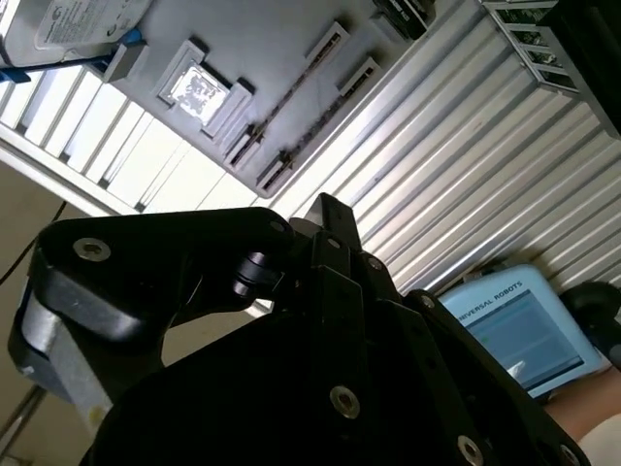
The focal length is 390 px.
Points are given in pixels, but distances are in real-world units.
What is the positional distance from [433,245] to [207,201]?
0.240 meters

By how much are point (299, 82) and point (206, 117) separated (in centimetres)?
8.3

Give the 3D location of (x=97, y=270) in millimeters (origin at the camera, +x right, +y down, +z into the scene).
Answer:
(-40, 7, 73)

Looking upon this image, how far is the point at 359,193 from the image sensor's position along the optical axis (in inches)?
14.89

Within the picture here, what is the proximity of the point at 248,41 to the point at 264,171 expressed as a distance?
10.8 centimetres

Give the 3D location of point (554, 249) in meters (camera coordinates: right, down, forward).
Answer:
(0.268, 0.020, 0.417)

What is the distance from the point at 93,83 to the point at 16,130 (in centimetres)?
9.1

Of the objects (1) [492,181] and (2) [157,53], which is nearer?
(2) [157,53]

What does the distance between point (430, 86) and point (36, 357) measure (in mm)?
333

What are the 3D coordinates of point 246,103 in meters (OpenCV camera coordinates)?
(-0.053, -0.109, 0.324)

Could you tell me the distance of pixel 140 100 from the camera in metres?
0.323

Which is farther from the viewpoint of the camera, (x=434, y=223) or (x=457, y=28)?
(x=434, y=223)

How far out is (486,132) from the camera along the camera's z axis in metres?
0.350

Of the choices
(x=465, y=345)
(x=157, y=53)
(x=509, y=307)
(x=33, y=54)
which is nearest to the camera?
(x=465, y=345)

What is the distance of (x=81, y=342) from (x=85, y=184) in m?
0.351

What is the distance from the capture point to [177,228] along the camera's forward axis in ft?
0.302

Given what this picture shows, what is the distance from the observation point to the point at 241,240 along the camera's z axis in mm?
100

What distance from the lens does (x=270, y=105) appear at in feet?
1.075

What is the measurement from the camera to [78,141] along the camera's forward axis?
13.65 inches

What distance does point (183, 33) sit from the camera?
298 millimetres

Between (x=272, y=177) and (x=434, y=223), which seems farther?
(x=434, y=223)

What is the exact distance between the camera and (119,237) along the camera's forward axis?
0.269 feet

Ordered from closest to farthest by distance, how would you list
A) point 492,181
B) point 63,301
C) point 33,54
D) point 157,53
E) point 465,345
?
1. point 63,301
2. point 465,345
3. point 33,54
4. point 157,53
5. point 492,181
